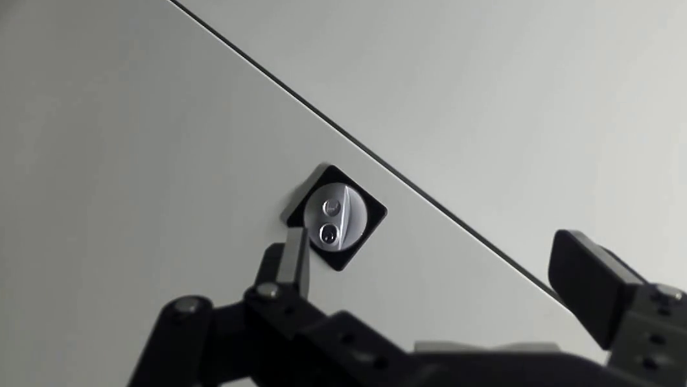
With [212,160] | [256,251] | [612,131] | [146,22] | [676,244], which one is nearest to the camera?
[676,244]

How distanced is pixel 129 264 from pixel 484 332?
447mm

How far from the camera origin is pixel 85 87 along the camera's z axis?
0.661 metres

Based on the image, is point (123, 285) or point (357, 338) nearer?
point (357, 338)

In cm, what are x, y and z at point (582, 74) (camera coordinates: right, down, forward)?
(25.1, -12.5, 46.7)

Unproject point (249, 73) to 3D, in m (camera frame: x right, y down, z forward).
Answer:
(-0.124, -0.159, 0.584)

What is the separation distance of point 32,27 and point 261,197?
51.8 cm

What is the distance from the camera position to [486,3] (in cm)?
51.0

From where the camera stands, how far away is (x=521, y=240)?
0.455m

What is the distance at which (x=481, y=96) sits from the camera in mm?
493

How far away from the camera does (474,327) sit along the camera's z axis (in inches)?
17.80

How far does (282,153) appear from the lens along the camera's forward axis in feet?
1.806

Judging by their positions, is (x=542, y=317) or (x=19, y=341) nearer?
(x=542, y=317)

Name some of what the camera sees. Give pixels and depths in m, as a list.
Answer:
- square black plate (378,211): 0.500 m
- round silver lock (335,216): 0.501 m

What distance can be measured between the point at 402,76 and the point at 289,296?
1.480 feet

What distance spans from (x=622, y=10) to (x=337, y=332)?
52.7 centimetres

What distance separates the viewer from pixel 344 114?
536 millimetres

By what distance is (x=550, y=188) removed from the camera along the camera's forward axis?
0.456 m
